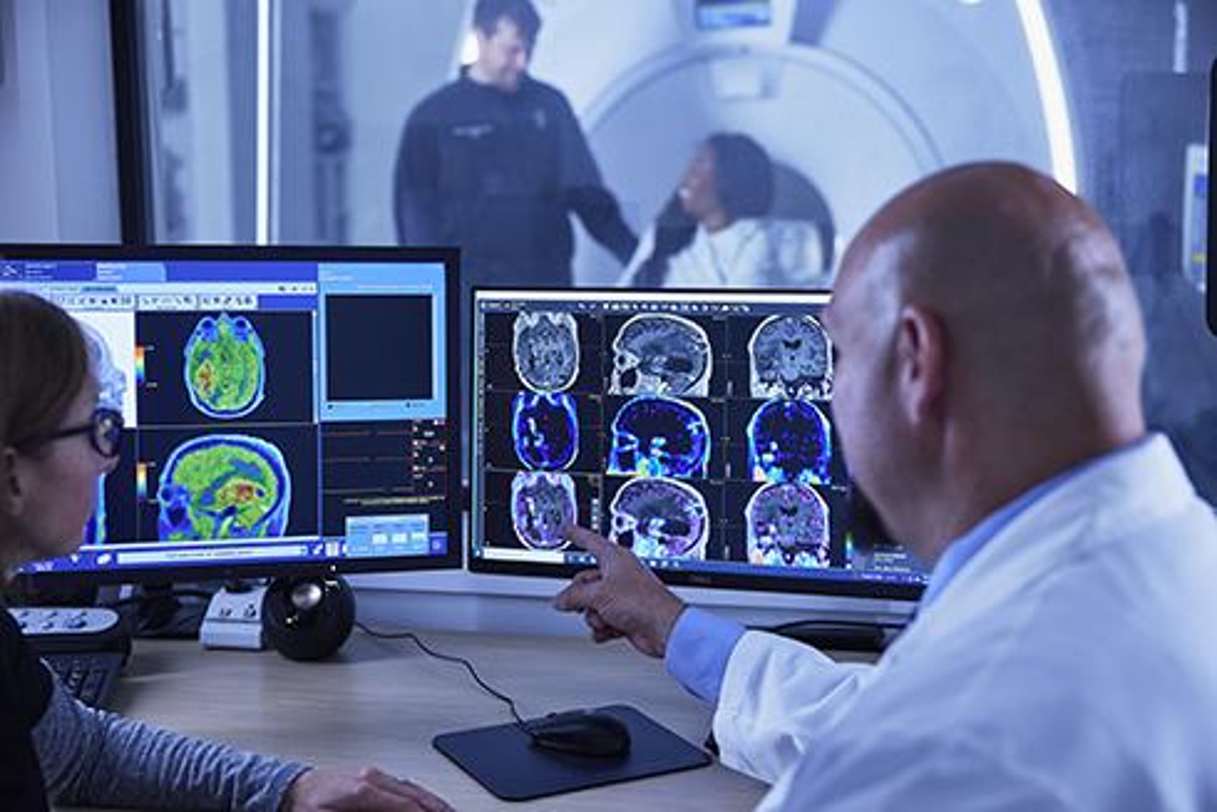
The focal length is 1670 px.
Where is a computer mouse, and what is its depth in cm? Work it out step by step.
Position in the image: (582, 733)
Edges: (530, 728), (629, 736)
Size in pixels = sqrt((629 - 530)^2 + (736 - 728)^2) = 99 px
True size ≈ 10.7 cm
Distance = focal length * true size / size in pixels = 1670 * 10.7 / 99 = 180.5 cm
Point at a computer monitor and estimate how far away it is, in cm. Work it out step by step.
Position in the image: (669, 443)
Edges: (475, 378), (927, 572)
Size in pixels = sqrt((927 - 475)^2 + (572 - 378)^2) = 492 px
True size ≈ 58.7 cm
Distance = focal length * true size / size in pixels = 1670 * 58.7 / 492 = 199.2 cm
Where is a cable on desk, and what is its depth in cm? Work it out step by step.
Position in the image: (450, 659)
Edges: (356, 622), (535, 736)
Size in pixels = sqrt((535 - 356)^2 + (736 - 622)^2) = 212 px
True size ≈ 25.2 cm
Distance = focal length * true size / size in pixels = 1670 * 25.2 / 212 = 198.5 cm
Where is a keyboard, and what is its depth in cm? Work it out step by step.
Position in the image: (88, 674)
Edges: (43, 659), (115, 681)
Size in pixels = sqrt((115 - 43)^2 + (681 - 659)^2) = 75 px
True size ≈ 8.6 cm
Distance = focal length * true size / size in pixels = 1670 * 8.6 / 75 = 191.5 cm
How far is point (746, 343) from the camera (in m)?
1.971
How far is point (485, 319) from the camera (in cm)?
202.9
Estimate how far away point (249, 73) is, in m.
2.548
